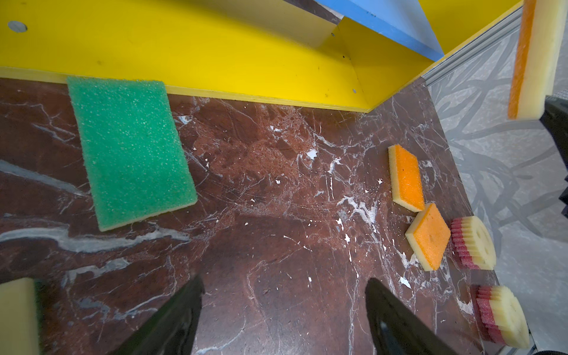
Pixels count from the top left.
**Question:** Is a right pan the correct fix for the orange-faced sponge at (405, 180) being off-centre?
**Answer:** Yes

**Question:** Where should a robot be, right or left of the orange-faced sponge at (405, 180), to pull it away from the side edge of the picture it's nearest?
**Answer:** Left

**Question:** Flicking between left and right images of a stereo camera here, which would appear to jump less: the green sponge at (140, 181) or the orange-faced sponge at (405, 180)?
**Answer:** The orange-faced sponge

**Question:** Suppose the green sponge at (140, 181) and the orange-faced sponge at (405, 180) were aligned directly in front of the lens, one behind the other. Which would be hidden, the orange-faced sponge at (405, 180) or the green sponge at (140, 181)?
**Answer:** The orange-faced sponge

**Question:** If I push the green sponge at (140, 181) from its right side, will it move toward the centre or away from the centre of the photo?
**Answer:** Away from the centre

